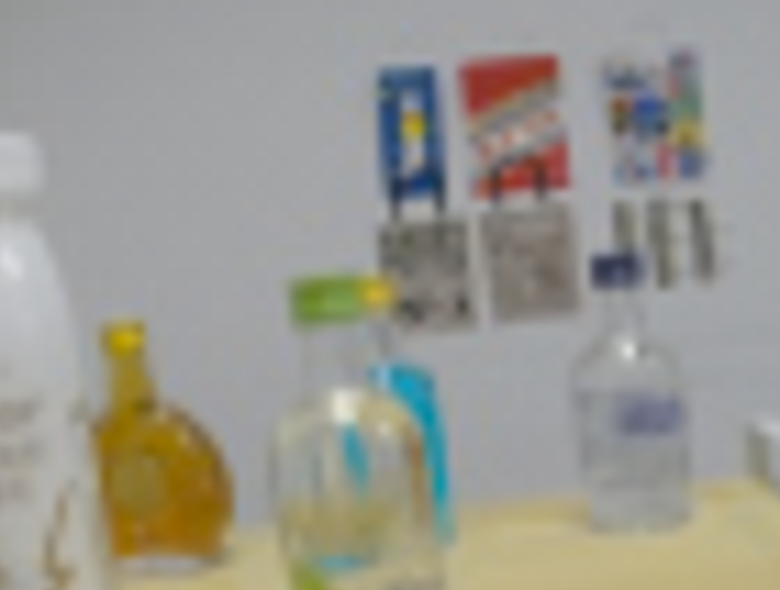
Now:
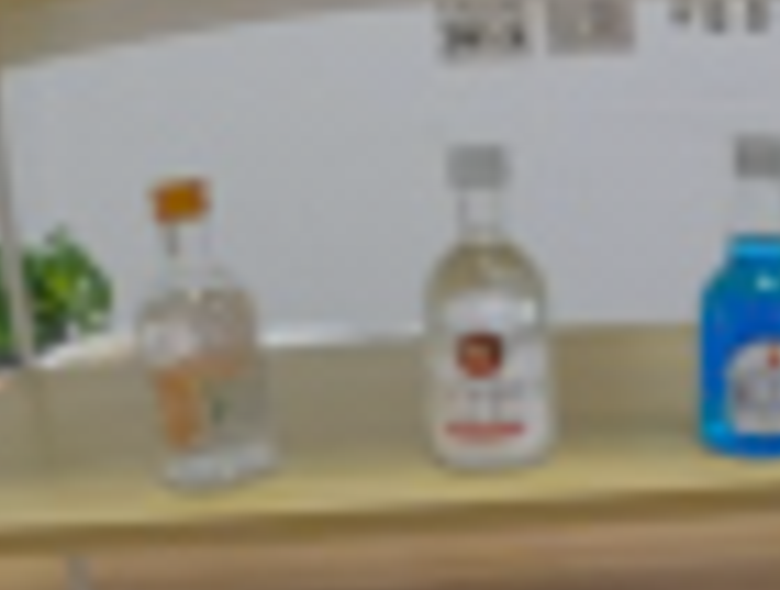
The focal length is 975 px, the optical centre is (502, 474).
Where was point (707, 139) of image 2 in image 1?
hidden
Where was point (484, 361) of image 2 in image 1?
out of view
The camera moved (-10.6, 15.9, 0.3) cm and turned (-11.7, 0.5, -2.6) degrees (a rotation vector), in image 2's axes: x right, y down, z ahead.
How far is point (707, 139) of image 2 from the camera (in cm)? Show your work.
In image 1: hidden, so can't triangulate
Depth ≈ 199.5 cm
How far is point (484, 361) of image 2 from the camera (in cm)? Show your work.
In image 1: out of view, so can't triangulate
Depth ≈ 28.6 cm
